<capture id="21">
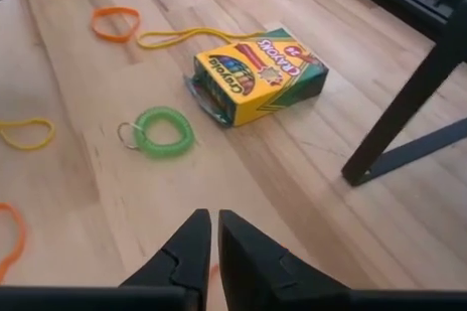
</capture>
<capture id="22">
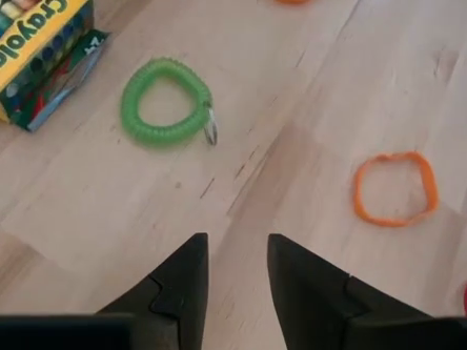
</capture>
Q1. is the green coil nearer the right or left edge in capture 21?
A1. left

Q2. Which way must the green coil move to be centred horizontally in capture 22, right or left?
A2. right

